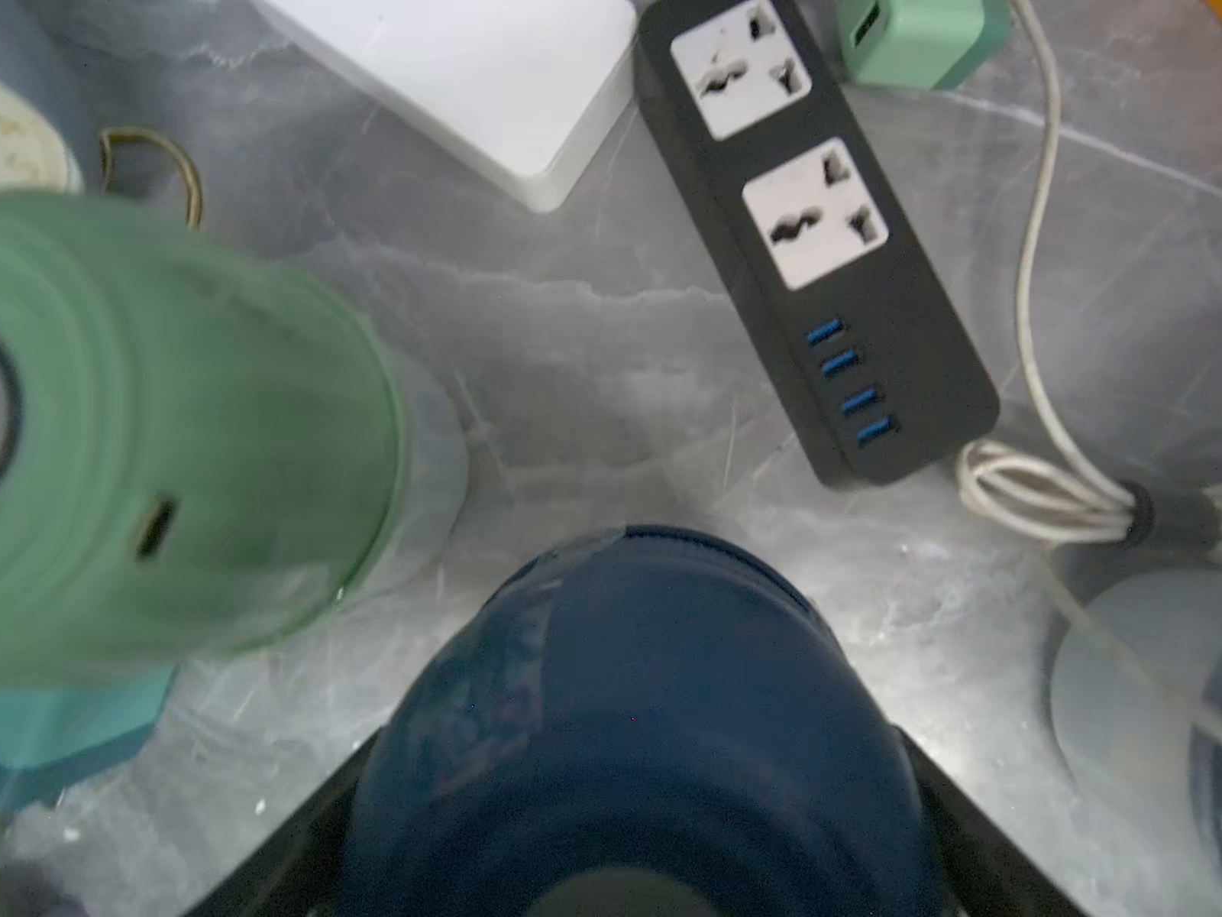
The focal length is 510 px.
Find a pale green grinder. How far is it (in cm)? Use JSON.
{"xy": [140, 429], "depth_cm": 7.7}
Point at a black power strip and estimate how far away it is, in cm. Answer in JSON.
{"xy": [813, 238], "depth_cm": 15.4}
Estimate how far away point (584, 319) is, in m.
0.19
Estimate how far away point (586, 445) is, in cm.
18.3
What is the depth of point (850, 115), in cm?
15.7
